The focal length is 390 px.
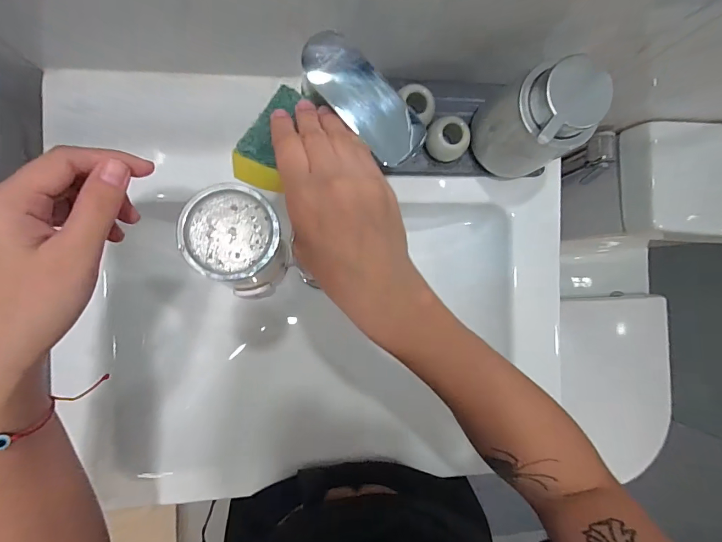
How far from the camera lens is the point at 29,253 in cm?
18.3

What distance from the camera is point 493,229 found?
0.477 m

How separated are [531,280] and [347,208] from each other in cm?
31.9

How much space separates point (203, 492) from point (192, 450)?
43mm

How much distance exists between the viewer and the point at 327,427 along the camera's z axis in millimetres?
452

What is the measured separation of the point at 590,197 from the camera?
0.634 metres

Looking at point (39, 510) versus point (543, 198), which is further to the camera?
point (543, 198)

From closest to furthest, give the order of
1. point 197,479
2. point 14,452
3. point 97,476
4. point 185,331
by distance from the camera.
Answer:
point 14,452
point 97,476
point 197,479
point 185,331

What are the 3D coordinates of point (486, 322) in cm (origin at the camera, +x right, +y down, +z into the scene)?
(15.2, 6.2, 47.9)

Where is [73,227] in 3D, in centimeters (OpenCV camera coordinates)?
(-14.5, -2.2, 19.9)

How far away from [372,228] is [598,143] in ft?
1.735

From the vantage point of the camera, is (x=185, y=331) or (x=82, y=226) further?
(x=185, y=331)

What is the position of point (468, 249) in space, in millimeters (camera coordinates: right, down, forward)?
(135, -27, 495)

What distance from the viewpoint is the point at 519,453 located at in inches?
10.42

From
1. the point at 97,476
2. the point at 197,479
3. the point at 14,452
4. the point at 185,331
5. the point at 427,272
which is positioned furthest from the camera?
the point at 427,272

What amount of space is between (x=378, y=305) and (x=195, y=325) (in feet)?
1.024

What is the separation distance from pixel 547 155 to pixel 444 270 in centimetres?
18.0

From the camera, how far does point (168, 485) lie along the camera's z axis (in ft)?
1.316

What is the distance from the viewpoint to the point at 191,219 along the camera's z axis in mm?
241

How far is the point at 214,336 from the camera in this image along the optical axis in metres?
0.471

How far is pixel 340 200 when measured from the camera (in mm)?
225

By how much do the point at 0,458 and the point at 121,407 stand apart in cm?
22.2

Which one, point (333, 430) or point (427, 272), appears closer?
point (333, 430)
